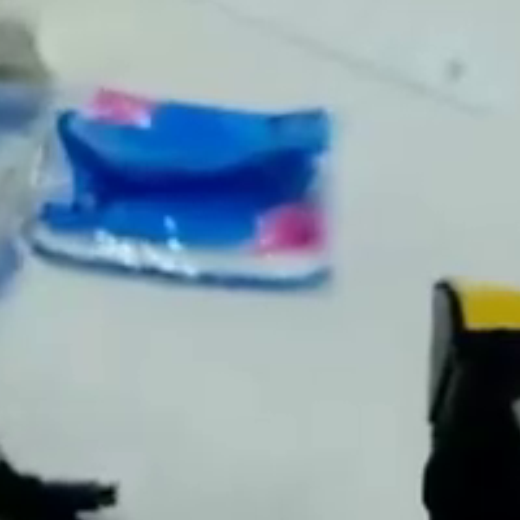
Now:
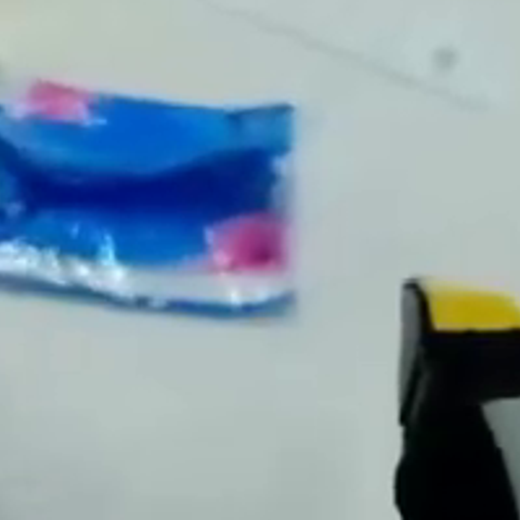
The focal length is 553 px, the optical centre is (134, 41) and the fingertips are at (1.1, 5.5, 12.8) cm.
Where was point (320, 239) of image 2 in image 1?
[350, 226]
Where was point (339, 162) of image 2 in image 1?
[366, 162]
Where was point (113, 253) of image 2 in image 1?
[177, 238]
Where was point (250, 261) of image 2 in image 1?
[293, 243]
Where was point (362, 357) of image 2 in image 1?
[390, 337]
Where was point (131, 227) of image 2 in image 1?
[192, 216]
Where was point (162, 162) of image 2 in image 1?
[217, 161]
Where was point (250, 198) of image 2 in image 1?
[291, 191]
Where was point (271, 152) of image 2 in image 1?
[309, 151]
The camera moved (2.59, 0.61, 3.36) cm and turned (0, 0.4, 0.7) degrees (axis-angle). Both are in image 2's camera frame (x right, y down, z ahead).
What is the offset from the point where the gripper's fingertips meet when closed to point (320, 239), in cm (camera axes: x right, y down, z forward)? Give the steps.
In image 1: (350, 226)
Lens distortion: too large to triangulate
Estimated depth ≈ 20.0 cm
Right of the camera ≈ 7.3 cm
Down from the camera ≈ 7.9 cm
Offset = (right, down, depth) - fingertips = (7.3, 7.9, 20.0) - (1.1, 5.5, 12.8) = (6.2, 2.4, 7.2) cm
Between the fingers? no
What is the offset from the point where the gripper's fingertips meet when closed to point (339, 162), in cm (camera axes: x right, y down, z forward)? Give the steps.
In image 1: (366, 162)
Lens distortion: too large to triangulate
Estimated depth ≈ 23.5 cm
Right of the camera ≈ 9.3 cm
Down from the camera ≈ 5.5 cm
Offset = (right, down, depth) - fingertips = (9.3, 5.5, 23.5) - (1.1, 5.5, 12.8) = (8.2, 0.0, 10.7) cm
Between the fingers? no
